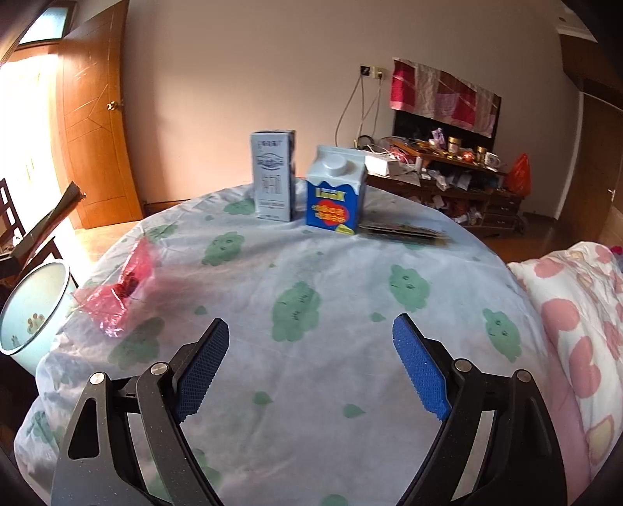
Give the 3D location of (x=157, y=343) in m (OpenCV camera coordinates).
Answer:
(-0.135, 0.080, 0.175)

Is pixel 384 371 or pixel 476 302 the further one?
pixel 476 302

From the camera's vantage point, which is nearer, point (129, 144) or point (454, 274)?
point (454, 274)

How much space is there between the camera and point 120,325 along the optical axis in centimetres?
17.8

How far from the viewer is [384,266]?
0.883 feet

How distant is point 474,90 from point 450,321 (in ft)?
6.147

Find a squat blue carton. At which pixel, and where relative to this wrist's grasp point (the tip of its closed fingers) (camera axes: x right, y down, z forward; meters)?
[337,191], offset (0.037, -0.120, 0.176)

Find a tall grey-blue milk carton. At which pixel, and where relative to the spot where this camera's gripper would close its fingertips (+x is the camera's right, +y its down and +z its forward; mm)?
(273, 179), offset (-50, -142, 193)

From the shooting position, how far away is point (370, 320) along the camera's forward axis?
209 mm

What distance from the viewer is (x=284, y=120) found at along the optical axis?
143.2 cm

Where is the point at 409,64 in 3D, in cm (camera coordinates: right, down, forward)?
(63.5, -119.1, 104.7)

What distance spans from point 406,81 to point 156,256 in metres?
1.599

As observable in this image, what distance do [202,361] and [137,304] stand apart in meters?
0.189

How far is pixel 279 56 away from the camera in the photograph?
3.801 feet

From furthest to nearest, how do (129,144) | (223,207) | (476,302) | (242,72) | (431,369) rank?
(129,144)
(242,72)
(223,207)
(476,302)
(431,369)

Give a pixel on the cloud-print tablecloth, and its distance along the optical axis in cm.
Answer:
(351, 311), 21.8 cm

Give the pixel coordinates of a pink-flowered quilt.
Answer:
[576,311]

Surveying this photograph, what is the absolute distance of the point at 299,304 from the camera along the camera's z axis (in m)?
0.224

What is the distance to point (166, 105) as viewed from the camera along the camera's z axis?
1.241 m

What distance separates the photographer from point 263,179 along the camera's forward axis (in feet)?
1.067

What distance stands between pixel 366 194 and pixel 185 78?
1.626 meters
